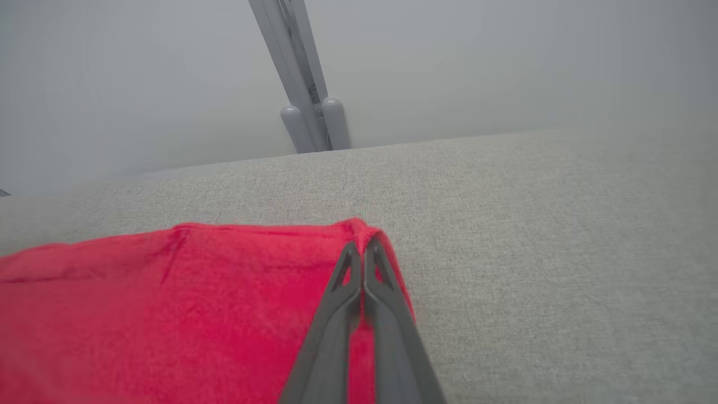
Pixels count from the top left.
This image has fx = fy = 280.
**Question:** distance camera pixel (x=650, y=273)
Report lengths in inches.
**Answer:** 6.0

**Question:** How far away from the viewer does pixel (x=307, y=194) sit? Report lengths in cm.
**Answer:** 22.4

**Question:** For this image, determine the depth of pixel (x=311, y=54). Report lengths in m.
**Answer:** 0.425

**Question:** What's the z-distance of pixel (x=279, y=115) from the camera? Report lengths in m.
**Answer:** 0.516

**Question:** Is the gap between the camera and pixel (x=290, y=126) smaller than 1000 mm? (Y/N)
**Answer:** Y

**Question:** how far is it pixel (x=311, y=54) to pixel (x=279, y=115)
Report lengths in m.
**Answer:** 0.131

